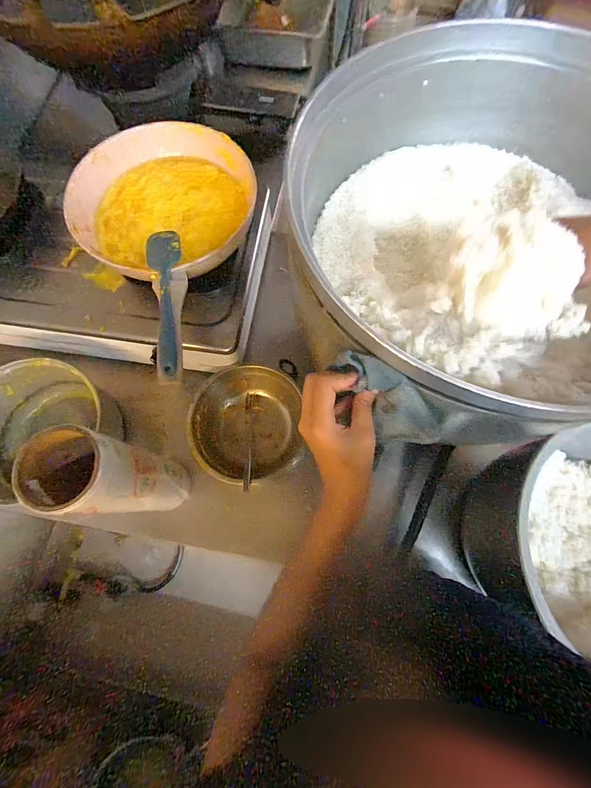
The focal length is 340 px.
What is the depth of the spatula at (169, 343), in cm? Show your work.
Edges: (165, 231), (164, 379)
Real span: about 20.9 cm
Span in pixels = sqrt((165 - 164)^2 + (379 - 231)^2) = 148 px
Depth = focal length * real span / span in pixels = 340 * 20.9 / 148 = 48.0 cm
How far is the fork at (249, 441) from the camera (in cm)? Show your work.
Edges: (250, 392), (248, 490)
Real span: about 19.4 cm
Span in pixels = sqrt((250 - 248)^2 + (490 - 392)^2) = 98 px
Depth = focal length * real span / span in pixels = 340 * 19.4 / 98 = 67.3 cm
